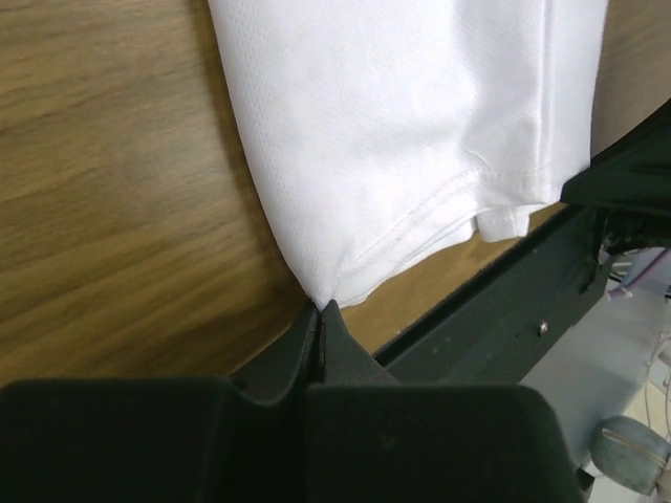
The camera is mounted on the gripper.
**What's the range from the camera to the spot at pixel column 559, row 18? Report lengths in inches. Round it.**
7

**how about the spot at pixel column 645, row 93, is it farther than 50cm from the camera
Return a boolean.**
False

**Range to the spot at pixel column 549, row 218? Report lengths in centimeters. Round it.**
28

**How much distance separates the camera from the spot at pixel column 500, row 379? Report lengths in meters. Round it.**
0.31

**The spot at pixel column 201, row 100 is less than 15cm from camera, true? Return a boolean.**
True

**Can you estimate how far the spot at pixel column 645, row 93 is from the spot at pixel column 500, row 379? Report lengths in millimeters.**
248

